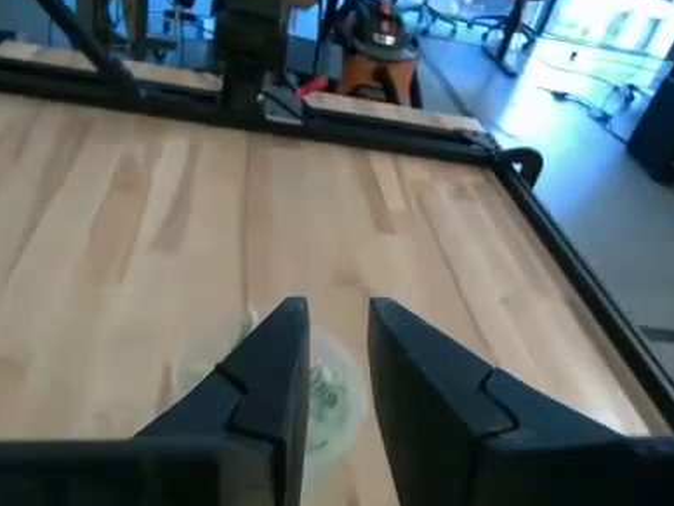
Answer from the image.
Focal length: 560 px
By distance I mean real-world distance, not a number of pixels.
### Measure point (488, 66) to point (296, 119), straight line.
About 4136 mm

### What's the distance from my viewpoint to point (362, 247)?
About 581 mm

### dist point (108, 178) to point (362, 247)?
About 272 mm

